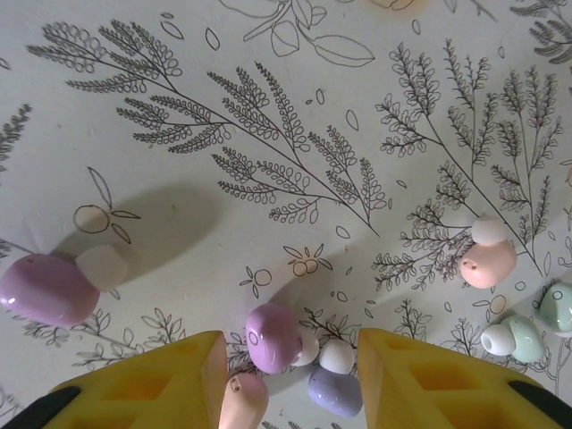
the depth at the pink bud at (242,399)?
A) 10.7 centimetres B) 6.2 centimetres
A)
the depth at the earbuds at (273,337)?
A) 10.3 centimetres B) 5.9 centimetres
A)
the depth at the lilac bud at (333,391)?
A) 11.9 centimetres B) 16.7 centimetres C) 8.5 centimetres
A)
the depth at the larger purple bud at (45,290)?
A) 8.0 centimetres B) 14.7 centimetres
A)
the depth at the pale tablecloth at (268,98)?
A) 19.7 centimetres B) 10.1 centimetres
B)
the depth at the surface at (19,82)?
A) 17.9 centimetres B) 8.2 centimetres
B)
